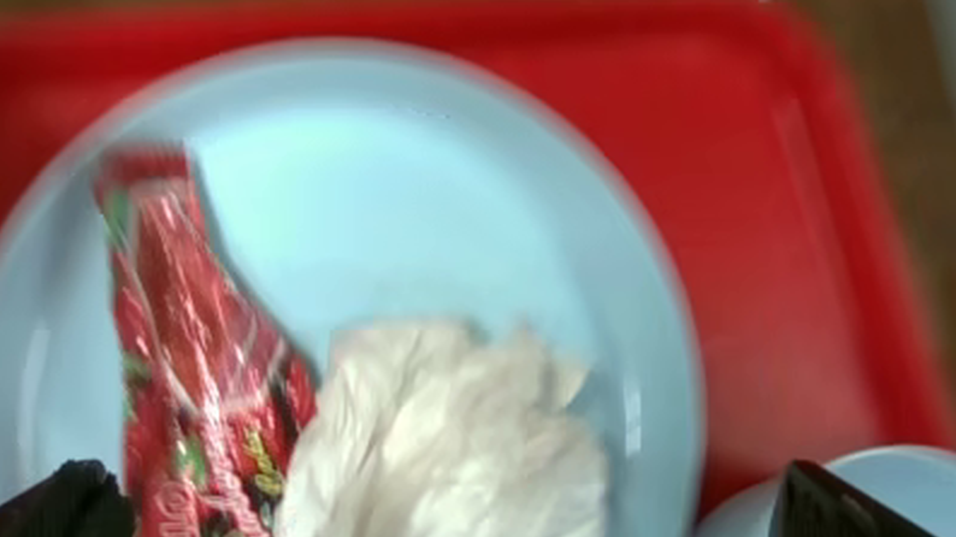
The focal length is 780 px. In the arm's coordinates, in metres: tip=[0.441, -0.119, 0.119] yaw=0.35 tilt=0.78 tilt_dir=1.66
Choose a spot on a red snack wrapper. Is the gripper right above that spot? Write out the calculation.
Red snack wrapper: pixel (191, 403)
Spot straight below the gripper: (340, 481)
Gap right in the image ≈ -0.038 m
Gap up in the image ≈ 0.018 m
Image right, in the arm's axes = (cos(yaw), sin(yaw)) = (cos(0.35), sin(0.35)) = (0.939, 0.343)
Image up, in the arm's axes = (-sin(yaw), cos(yaw)) = (-0.343, 0.939)
Move = gap right × image right + gap up × image up = -0.038 × (0.939, 0.343) + 0.018 × (-0.343, 0.939) = (-0.042, 0.004) m
New position = tip + move = (0.441, -0.119) + (-0.042, 0.004) = (0.399, -0.115) m
Distance to move = √((-0.042)² + 0.004²) = 0.042 m
Lined up (within 0.02 m)? 0.042 ≥ 0.02, so no
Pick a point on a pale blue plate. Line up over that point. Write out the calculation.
Pale blue plate: pixel (405, 152)
Spot straight below the gripper: (340, 481)
Gap right in the image ≈ 0.015 m
Gap up in the image ≈ 0.091 m
Image right, in the arm's axes = (cos(yaw), sin(yaw)) = (cos(0.35), sin(0.35)) = (0.939, 0.343)
Image up, in the arm's axes = (-sin(yaw), cos(yaw)) = (-0.343, 0.939)
Move = gap right × image right + gap up × image up = 0.015 × (0.939, 0.343) + 0.091 × (-0.343, 0.939) = (-0.017, 0.091) m
New position = tip + move = (0.441, -0.119) + (-0.017, 0.091) = (0.424, -0.028) m
Distance to move = √((-0.017)² + 0.091²) = 0.093 m
Lined up before moving (within 0.02 m)? 0.093 ≥ 0.02, so no
